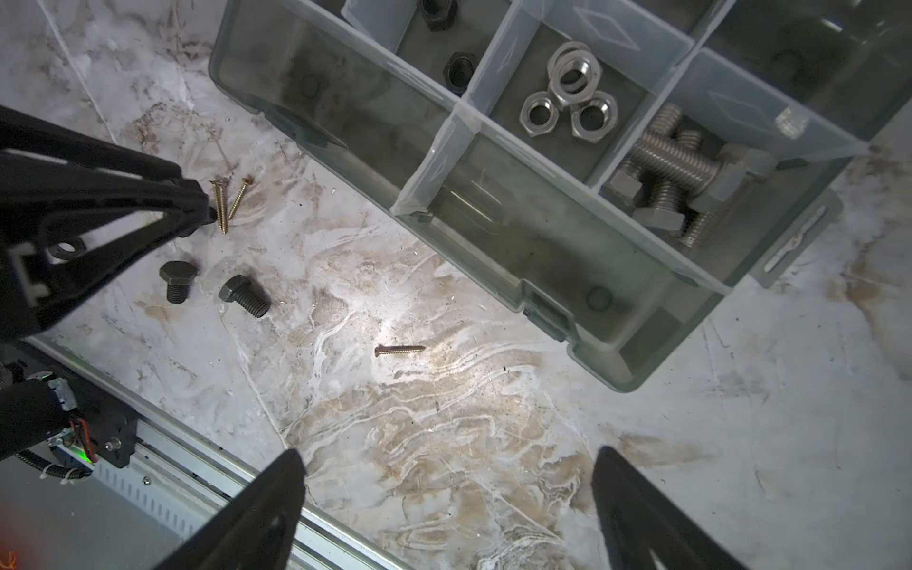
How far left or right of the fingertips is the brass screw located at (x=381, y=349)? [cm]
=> Left by 5 cm.
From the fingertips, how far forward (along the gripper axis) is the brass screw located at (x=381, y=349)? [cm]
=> 14 cm.
